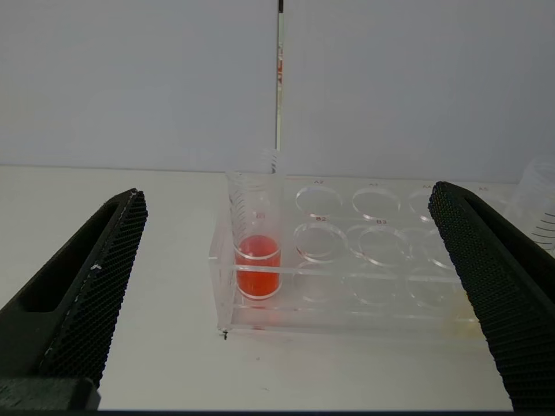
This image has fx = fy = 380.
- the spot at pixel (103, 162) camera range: 0.381 metres
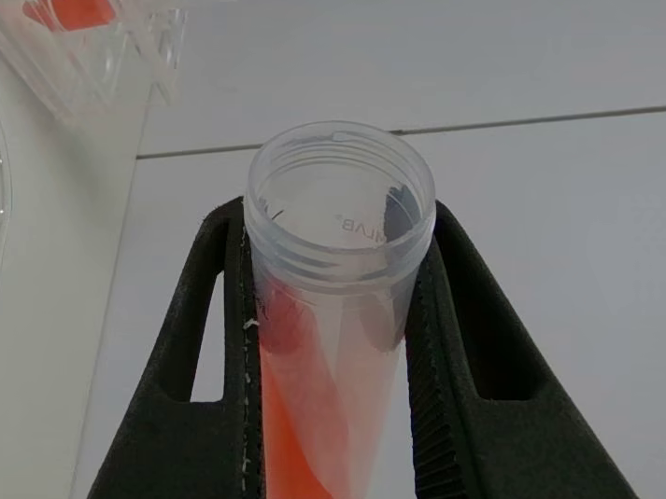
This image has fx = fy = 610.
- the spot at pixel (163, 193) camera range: 0.422 metres
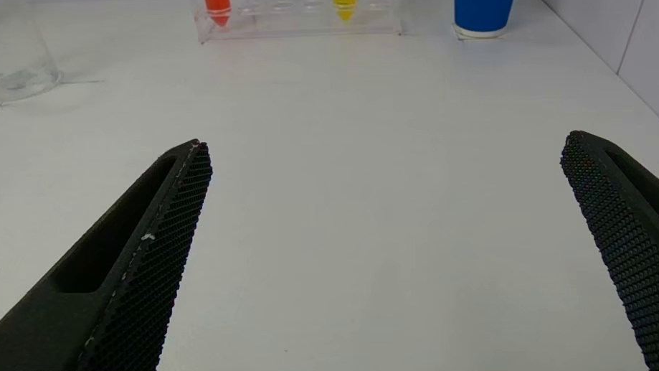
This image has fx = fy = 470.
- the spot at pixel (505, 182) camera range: 0.322 metres
